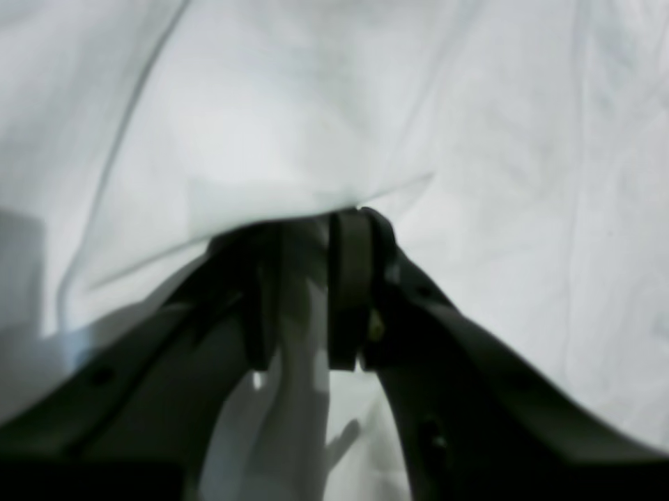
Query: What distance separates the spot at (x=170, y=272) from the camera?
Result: About 10 cm
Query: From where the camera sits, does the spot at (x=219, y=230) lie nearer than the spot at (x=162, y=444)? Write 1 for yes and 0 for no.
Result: 0
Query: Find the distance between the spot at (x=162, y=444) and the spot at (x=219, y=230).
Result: About 6 cm
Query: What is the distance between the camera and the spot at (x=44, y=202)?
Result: About 9 cm
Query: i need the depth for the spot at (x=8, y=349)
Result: About 8 cm
